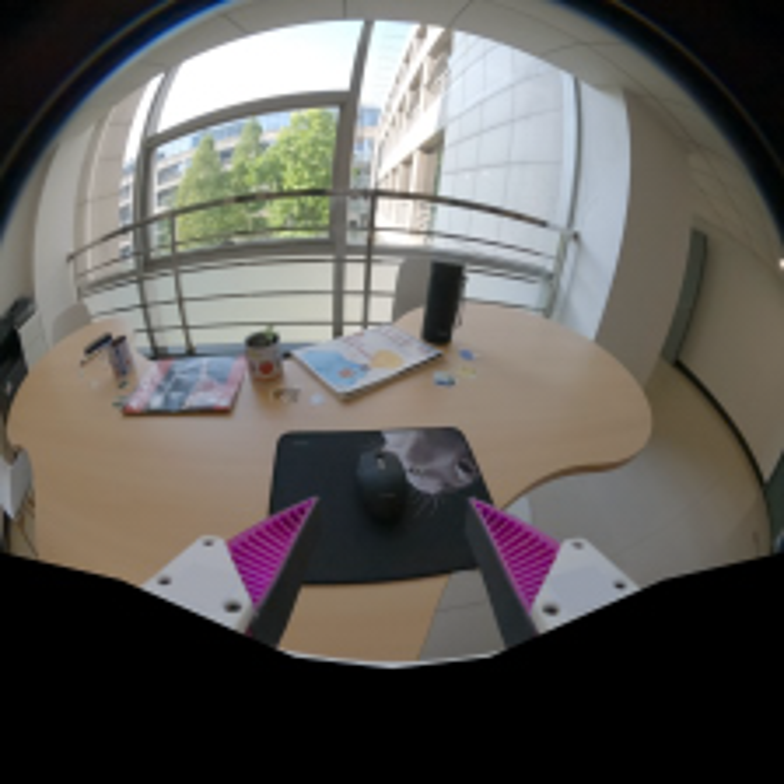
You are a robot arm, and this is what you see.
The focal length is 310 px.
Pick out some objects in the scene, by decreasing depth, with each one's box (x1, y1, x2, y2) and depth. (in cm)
gray chair: [392, 259, 430, 322]; 139.5 cm
black cylindrical speaker: [420, 262, 466, 343]; 67.8 cm
red magazine: [122, 357, 245, 416]; 54.6 cm
pen holder cup: [245, 332, 284, 382]; 52.8 cm
black computer mouse: [357, 448, 410, 522]; 36.0 cm
black mouse pad: [270, 427, 494, 584]; 32.4 cm

